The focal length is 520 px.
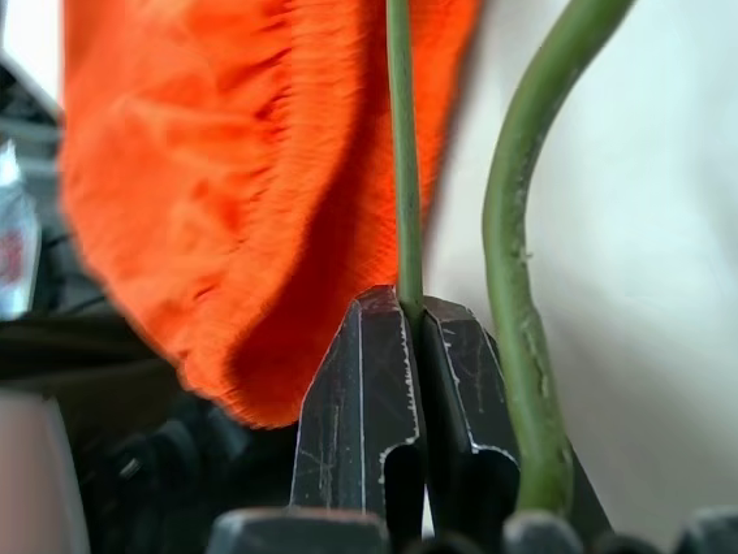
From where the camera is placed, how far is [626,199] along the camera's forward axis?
11.3 cm

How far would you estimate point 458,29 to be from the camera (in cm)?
12.4

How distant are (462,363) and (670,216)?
7.0cm

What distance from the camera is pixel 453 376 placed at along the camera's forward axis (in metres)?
0.064

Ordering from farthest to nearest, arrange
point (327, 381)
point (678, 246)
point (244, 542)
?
point (678, 246) → point (327, 381) → point (244, 542)

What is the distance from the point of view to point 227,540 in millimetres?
47

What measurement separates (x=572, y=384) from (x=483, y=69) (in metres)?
0.081

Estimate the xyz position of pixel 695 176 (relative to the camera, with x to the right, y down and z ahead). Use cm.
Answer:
(6.7, -2.1, 10.4)

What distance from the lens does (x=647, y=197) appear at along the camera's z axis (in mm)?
110

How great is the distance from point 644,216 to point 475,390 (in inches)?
2.85

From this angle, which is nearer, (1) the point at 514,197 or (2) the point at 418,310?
(1) the point at 514,197

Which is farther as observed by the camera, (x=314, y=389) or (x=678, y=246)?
(x=678, y=246)

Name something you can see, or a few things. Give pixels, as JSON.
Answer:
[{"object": "thin wire", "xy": [401, 134]}]

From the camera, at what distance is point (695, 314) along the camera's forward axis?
10.5 cm

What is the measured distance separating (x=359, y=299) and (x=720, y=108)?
0.084 m

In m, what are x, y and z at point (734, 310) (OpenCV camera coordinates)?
(0.072, 0.007, 0.100)

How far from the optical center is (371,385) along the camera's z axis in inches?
2.48

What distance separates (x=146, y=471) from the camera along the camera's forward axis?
25.3cm
